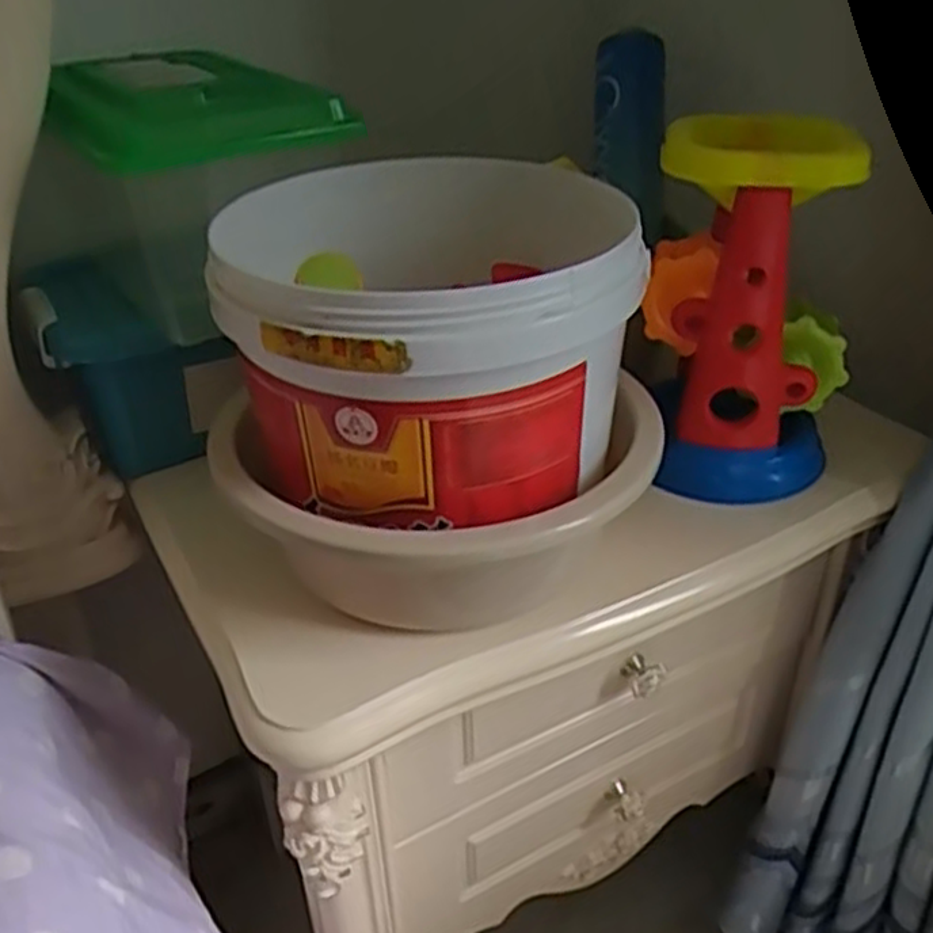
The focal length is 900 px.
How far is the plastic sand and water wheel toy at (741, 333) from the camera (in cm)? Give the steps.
Endpoints: (771, 114), (721, 505)
Physical span ≈ 27.3 cm
Span in pixels = √((771 - 721)² + (505 - 114)²) = 394 px
Distance = focal length · physical span / span in pixels = 900 · 27.3 / 394 = 62.4 cm
